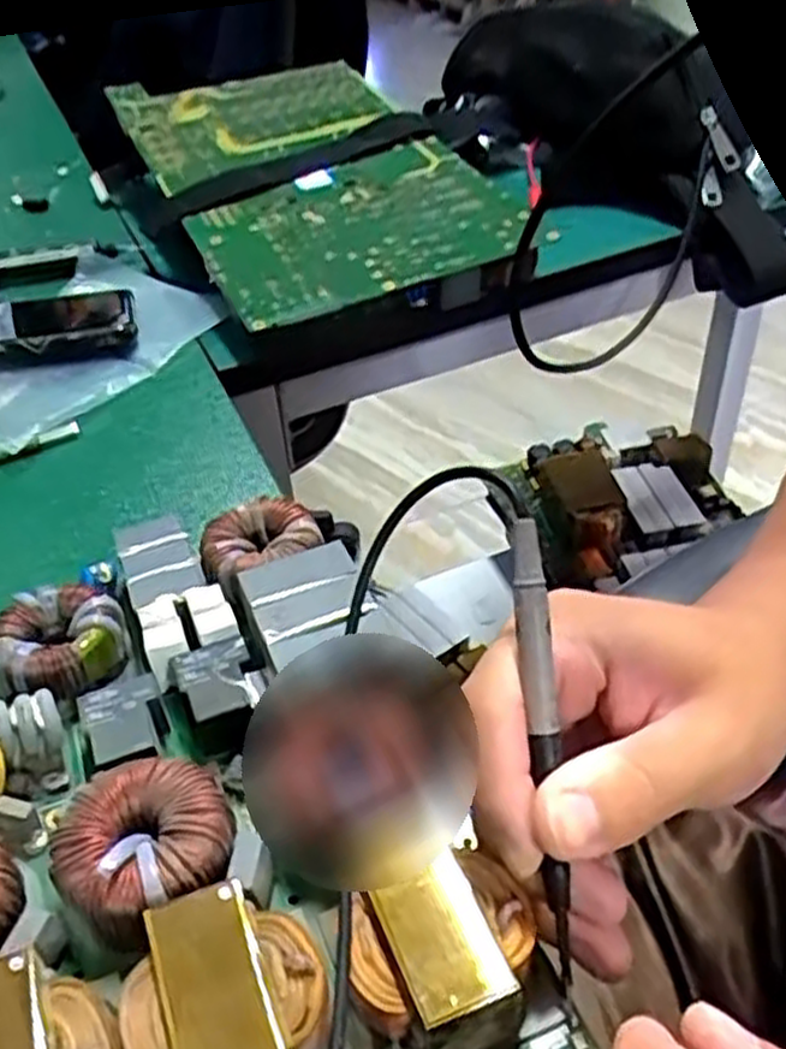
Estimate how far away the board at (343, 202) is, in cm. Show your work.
Edge pixels: (154, 197), (525, 197)
Actual size ≈ 26.3 cm
Size in pixels = 525 - 154 = 371 px
Focal length ≈ 920 px
Distance = focal length × actual size / size in pixels = 920 × 26.3 / 371 = 65.2 cm
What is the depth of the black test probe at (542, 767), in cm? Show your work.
Edge pixels: (521, 516), (566, 988)
Actual size ≈ 12.4 cm
Size in pixels = √((566 - 521)² + (988 - 516)²) = 474 px
Distance = focal length × actual size / size in pixels = 920 × 12.4 / 474 = 24.1 cm
